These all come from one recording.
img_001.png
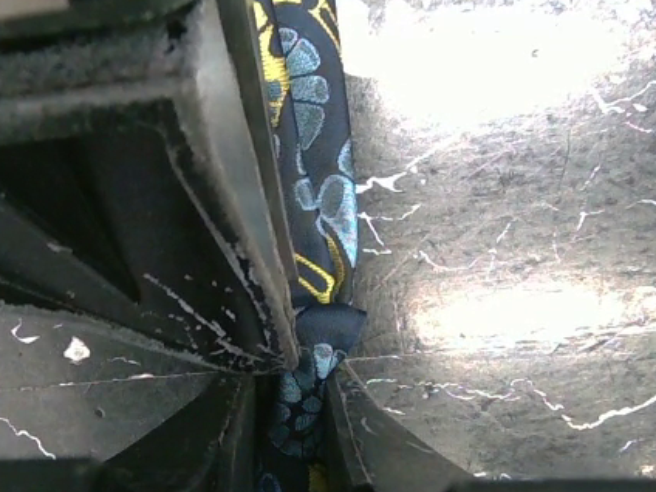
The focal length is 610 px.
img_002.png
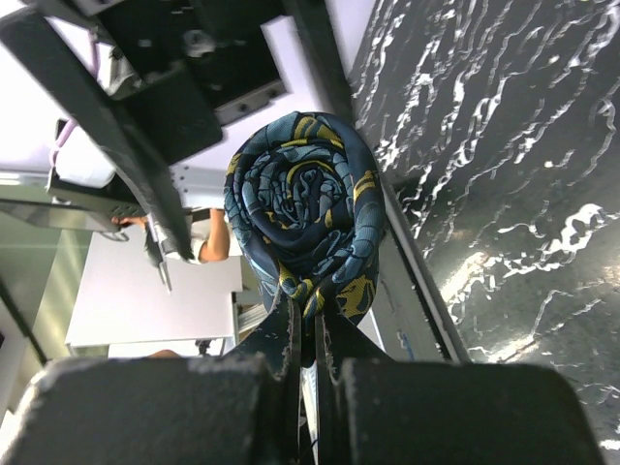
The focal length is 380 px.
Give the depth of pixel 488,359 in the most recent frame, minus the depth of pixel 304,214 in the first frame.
-0.101 m
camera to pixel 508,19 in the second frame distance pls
0.373 m
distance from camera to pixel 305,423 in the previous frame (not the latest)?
0.136 m
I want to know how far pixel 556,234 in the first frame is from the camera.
0.146 m
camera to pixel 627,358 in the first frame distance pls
0.153 m
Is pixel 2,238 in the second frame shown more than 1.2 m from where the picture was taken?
Yes
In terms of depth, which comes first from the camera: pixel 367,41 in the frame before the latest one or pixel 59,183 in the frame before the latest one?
Pixel 59,183 in the frame before the latest one
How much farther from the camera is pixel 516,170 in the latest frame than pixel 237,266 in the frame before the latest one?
0.276 m
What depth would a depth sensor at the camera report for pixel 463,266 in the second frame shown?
0.427 m
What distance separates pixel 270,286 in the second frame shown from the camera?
0.127 m
